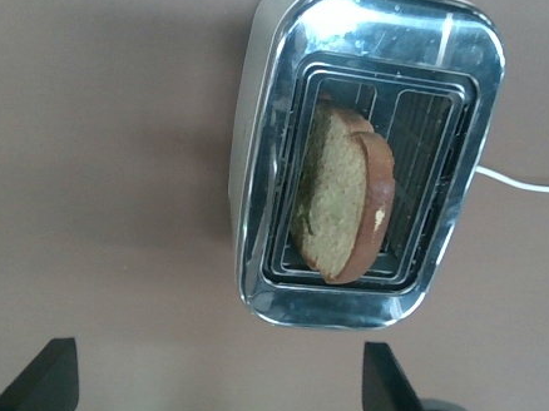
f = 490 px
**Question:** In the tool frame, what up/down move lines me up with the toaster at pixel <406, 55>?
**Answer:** 4.6 in up.

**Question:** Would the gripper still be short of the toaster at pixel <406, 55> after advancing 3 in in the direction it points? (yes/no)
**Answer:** Yes.

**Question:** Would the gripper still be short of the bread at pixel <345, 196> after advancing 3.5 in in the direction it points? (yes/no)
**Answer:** Yes.

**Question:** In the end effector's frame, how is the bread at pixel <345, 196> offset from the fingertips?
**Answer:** 2.6 in right; 1.3 in up; 5.3 in forward.

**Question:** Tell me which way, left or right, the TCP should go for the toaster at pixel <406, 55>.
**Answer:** Right.

